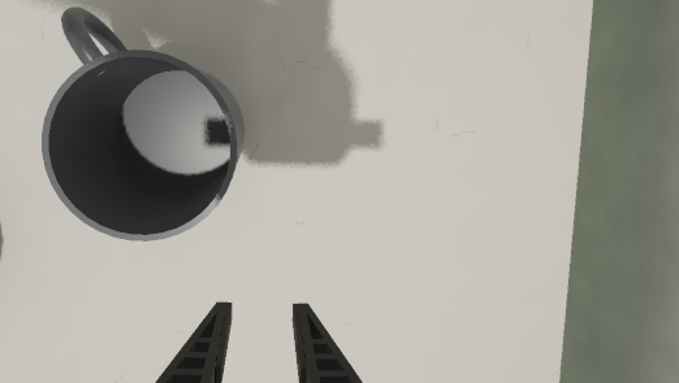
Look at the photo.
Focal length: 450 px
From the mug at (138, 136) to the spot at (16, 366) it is 18cm.
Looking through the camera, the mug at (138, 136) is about 28cm away.
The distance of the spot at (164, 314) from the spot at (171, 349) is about 3cm.
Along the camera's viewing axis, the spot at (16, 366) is 30cm out.
